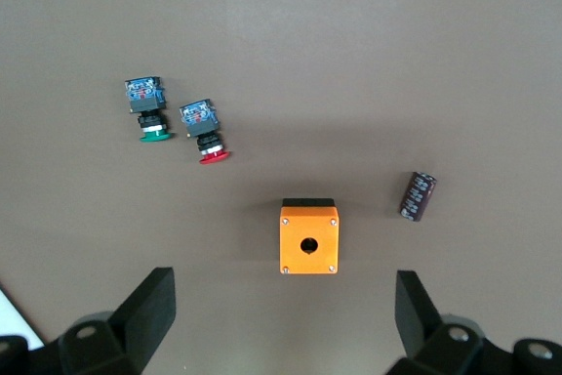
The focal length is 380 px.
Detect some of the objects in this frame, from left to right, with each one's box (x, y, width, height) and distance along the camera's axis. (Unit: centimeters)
- orange box: [280, 199, 60, 75]; 46.4 cm
- black cylindrical capacitor: [399, 172, 38, 50]; 49.9 cm

